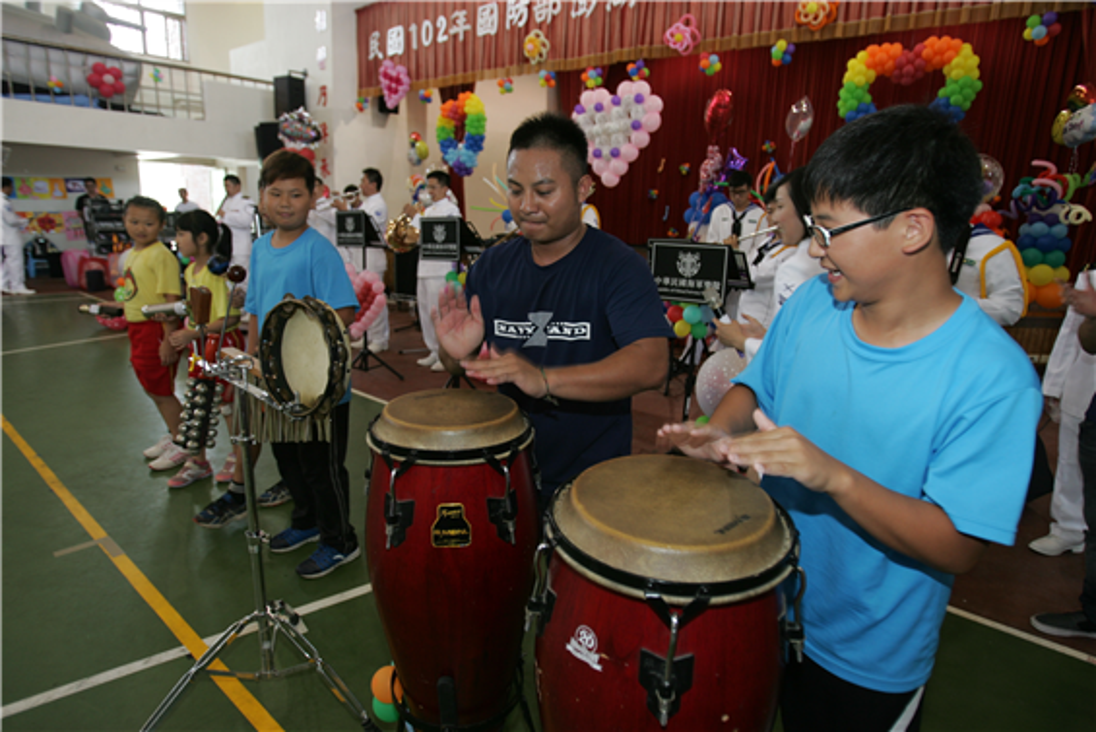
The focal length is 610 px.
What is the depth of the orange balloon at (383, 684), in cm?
195.1
